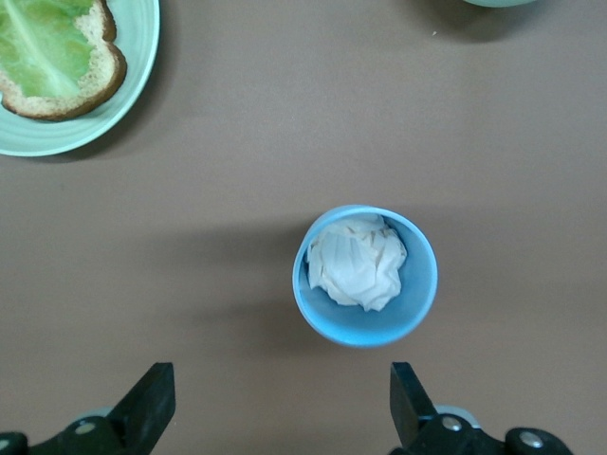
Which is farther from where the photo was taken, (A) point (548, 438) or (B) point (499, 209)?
(B) point (499, 209)

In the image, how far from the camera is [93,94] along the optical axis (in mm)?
258

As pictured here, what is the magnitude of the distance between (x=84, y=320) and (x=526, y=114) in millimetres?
397

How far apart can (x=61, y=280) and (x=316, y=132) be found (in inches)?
9.50

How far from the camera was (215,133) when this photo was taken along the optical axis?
0.284 metres

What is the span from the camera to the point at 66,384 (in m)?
0.316

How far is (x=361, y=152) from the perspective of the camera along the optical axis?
28.8 cm

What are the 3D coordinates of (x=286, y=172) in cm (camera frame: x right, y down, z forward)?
(-1.5, -4.6, 29.0)

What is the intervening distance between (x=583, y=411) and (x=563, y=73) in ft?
0.960

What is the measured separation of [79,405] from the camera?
1.050ft

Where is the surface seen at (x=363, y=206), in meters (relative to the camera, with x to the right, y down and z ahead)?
(0.046, -0.020, 0.295)

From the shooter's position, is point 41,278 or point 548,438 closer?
point 548,438

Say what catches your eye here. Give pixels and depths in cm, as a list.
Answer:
- paper wad (357,263): 24.6 cm

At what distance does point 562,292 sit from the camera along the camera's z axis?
310 millimetres

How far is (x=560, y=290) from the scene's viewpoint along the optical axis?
0.309 metres

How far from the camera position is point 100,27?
0.254 metres

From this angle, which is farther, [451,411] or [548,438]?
[451,411]

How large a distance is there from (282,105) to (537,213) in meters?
0.224
